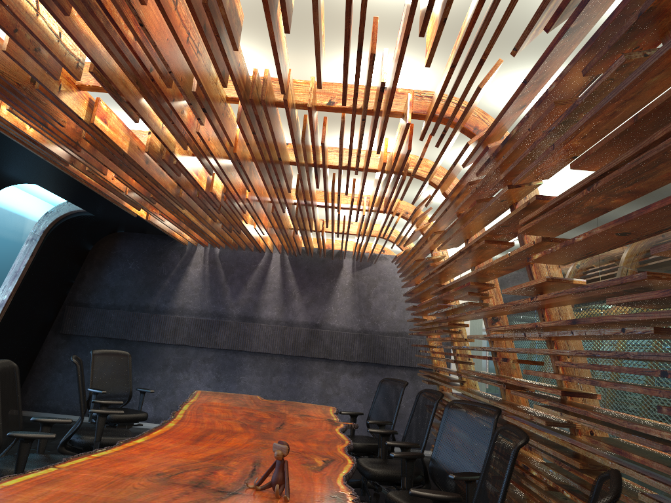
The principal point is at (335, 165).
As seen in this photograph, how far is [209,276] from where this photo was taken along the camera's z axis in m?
9.80

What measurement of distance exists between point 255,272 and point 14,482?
718cm

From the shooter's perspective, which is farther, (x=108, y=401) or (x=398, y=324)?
(x=398, y=324)

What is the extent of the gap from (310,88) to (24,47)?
158 centimetres

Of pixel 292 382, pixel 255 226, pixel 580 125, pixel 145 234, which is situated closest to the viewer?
pixel 580 125

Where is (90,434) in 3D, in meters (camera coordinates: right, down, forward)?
(-2.20, 2.41, 5.15)

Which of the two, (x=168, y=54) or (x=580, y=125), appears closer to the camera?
(x=580, y=125)

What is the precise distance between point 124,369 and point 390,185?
4.21 m

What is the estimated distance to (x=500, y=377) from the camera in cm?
404

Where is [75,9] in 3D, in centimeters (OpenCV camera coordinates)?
(-119, -71, 264)

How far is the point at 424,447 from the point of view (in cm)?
489

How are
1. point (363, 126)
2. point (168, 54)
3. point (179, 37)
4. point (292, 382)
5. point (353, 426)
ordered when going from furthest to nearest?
1. point (292, 382)
2. point (353, 426)
3. point (363, 126)
4. point (168, 54)
5. point (179, 37)

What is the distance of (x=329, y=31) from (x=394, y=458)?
7048 mm

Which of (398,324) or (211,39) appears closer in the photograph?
(211,39)

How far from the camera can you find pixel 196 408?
5.70 meters

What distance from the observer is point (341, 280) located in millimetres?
9788

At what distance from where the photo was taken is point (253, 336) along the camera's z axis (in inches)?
374

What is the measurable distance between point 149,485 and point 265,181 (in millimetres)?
2828

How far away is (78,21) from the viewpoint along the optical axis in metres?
2.92

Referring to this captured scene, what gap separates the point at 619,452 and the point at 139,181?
469cm

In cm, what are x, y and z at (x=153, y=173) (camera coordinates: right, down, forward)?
(-174, 8, 548)

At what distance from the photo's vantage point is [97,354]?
6.92 m

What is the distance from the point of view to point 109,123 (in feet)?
14.4
